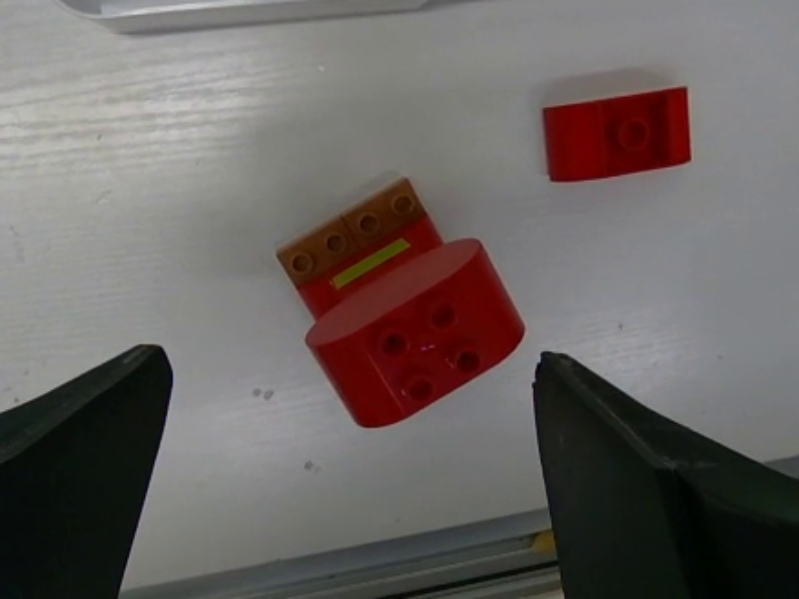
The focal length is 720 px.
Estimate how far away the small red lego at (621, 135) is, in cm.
30.0
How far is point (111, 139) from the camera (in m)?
0.283
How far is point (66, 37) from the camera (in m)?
0.273
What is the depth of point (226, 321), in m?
0.306
